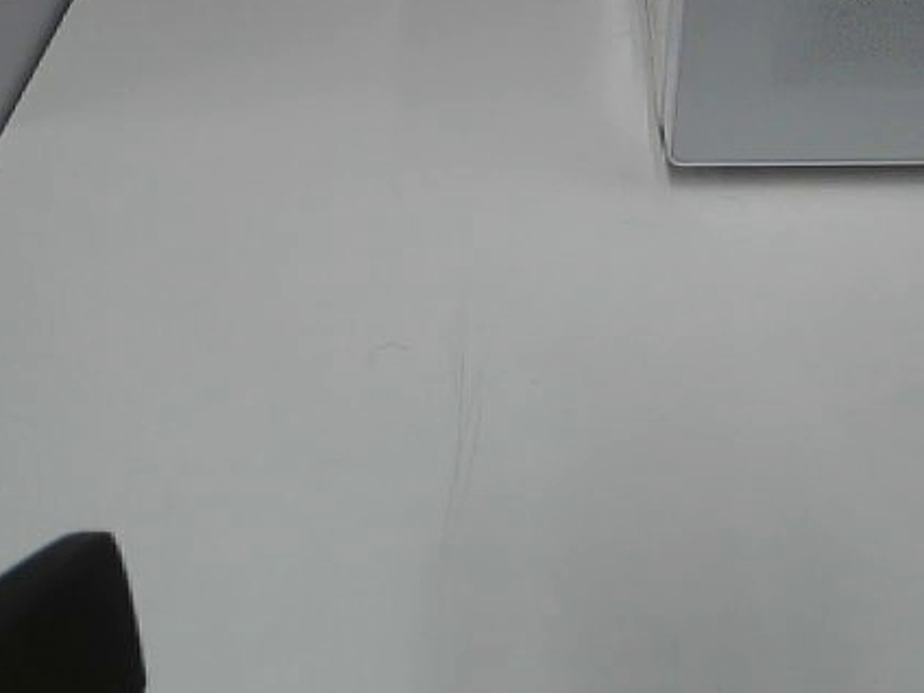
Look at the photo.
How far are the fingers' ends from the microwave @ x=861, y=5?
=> 0.400 metres
